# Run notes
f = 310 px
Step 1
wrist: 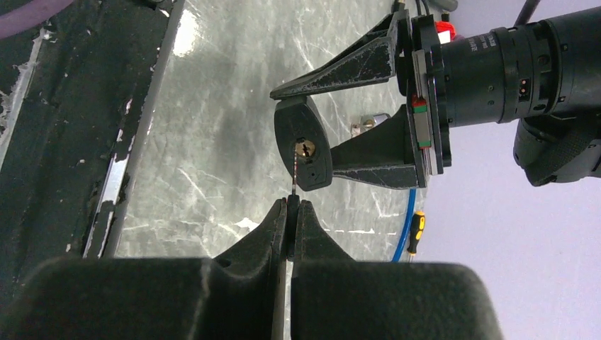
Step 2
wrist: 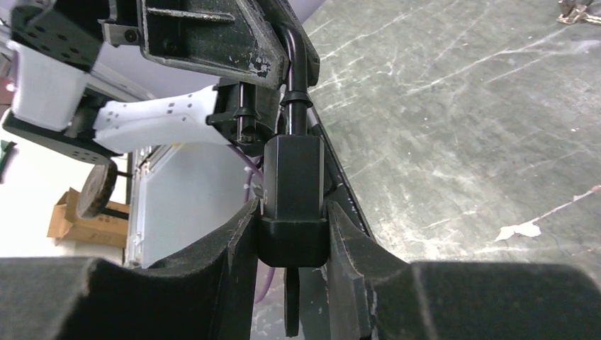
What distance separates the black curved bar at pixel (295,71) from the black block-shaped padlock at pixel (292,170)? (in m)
about 0.040 m
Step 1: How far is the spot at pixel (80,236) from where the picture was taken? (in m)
about 0.192 m
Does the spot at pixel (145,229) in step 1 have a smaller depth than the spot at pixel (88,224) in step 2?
yes
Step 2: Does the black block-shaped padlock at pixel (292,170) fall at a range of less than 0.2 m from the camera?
yes
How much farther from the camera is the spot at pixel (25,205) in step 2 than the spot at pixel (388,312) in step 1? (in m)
2.149 m
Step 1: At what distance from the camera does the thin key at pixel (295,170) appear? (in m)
about 0.189 m
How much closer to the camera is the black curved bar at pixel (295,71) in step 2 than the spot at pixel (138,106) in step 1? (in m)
0.086 m
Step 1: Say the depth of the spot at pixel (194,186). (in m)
about 0.252 m
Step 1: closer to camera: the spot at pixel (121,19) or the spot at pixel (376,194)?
the spot at pixel (121,19)
